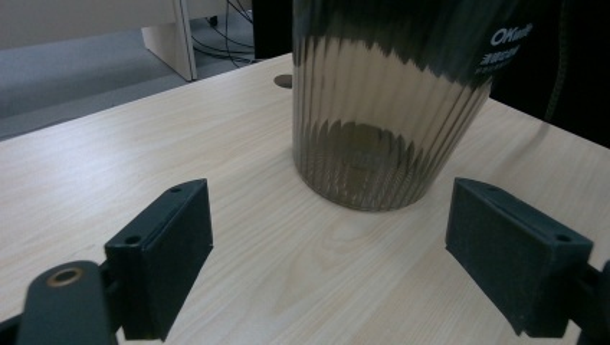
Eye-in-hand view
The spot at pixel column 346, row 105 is 11.8 centimetres above the work surface.
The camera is 25.0 centimetres above the work surface.
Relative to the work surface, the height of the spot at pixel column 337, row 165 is 5.3 centimetres.
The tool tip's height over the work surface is 16.7 centimetres.
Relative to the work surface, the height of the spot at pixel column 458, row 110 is 12.9 centimetres.
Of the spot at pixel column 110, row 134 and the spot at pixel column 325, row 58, the spot at pixel column 110, row 134 is lower.
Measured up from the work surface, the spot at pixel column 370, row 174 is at 5.5 centimetres.
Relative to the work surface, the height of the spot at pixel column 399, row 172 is 6.2 centimetres.
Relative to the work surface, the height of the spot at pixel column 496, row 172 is 0.0 centimetres.
